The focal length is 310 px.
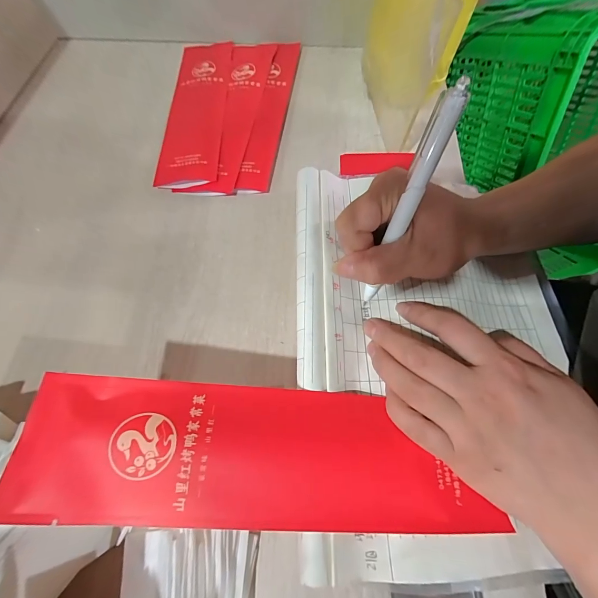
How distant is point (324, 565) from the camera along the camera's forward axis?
169mm

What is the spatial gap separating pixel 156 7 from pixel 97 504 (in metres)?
0.601

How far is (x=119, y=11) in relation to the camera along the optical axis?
0.445m

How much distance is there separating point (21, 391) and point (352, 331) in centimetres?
29.0

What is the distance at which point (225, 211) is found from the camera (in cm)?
34.4

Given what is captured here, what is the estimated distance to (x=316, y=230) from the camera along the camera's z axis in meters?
0.252

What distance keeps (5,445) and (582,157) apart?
475 millimetres

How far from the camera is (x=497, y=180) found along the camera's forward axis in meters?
0.592

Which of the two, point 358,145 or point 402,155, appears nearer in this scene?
point 402,155

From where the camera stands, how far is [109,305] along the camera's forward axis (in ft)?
0.988

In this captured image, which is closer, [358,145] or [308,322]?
[308,322]

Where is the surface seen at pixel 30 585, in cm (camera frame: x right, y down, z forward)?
(-15.3, 16.3, 17.5)

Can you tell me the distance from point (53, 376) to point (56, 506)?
0.230 ft

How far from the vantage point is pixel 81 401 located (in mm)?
181

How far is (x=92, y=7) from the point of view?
44.1 cm

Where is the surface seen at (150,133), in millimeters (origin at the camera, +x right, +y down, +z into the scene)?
(-192, -213, 396)

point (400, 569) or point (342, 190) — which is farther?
point (342, 190)

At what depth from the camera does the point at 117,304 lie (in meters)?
0.301

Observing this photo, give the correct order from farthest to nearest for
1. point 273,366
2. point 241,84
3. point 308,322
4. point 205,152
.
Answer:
1. point 241,84
2. point 205,152
3. point 273,366
4. point 308,322

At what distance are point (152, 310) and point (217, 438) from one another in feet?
0.543

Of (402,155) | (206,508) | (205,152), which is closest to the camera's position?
(206,508)

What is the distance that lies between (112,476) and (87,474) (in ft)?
0.045

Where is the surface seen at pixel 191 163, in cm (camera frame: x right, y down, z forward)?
(-12.4, -15.6, 35.5)
